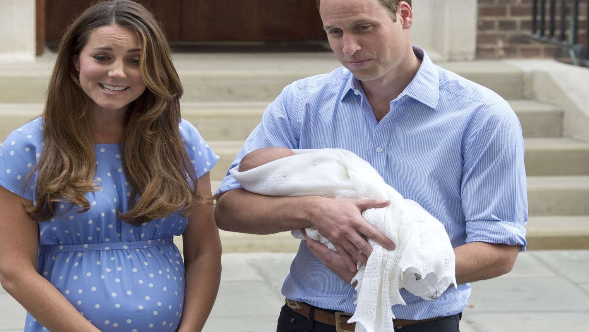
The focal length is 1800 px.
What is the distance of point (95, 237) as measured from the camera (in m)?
4.96

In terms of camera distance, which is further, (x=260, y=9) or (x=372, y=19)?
(x=260, y=9)

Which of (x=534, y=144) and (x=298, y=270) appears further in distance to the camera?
(x=534, y=144)

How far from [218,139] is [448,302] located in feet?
30.9

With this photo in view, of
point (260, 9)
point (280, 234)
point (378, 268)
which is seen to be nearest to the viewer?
point (378, 268)

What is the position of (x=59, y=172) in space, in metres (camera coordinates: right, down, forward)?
(-0.62, 0.02, 4.76)

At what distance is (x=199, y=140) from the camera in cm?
539

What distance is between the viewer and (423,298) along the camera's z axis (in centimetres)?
449

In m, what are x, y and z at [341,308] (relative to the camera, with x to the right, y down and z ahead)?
(0.12, 0.38, 4.79)

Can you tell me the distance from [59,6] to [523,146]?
1483 centimetres

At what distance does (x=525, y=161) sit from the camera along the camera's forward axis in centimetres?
1414

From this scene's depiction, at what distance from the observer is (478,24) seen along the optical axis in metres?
16.6

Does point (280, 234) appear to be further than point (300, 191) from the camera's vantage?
Yes

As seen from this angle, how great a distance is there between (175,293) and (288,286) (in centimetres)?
32

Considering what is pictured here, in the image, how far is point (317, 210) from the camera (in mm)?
4540

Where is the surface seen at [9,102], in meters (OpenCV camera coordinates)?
(-2.29, -0.51, 14.49)

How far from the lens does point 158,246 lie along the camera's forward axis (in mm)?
5192

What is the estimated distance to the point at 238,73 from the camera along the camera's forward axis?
49.8ft

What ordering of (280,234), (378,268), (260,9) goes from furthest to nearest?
(260,9) > (280,234) > (378,268)

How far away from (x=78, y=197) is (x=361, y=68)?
0.82 m

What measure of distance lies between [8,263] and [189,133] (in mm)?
793

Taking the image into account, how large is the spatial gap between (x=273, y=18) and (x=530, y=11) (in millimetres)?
4006

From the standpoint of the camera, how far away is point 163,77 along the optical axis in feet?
16.3
